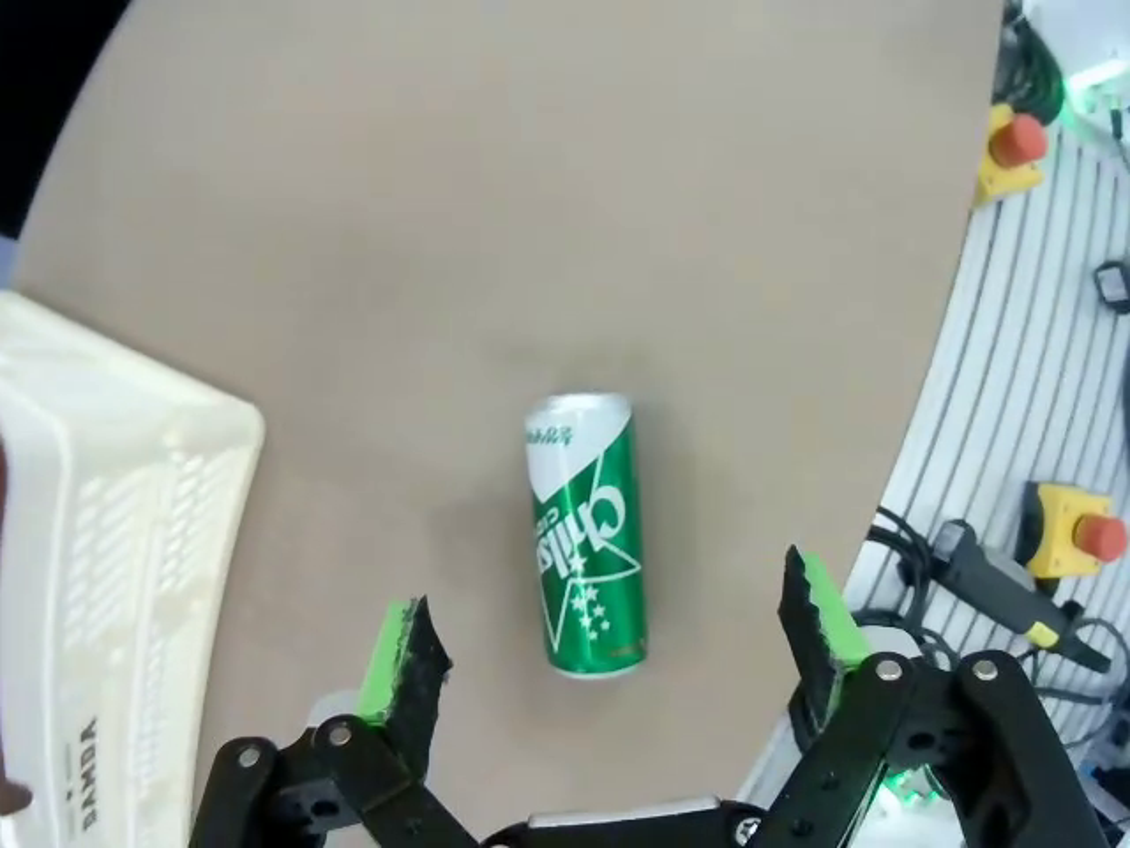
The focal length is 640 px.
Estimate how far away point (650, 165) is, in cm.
32.7
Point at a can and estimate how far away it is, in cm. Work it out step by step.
Position in the image: (578, 433)
Edge pixels: (576, 395), (597, 677)
Size in the image = sqrt((597 - 576)**2 + (677 - 395)**2) = 283 px
True size ~ 13.7 cm
Distance = focal length * true size / size in the image = 640 * 13.7 / 283 = 31.0 cm
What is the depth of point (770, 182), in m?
0.33
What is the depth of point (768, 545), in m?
0.34
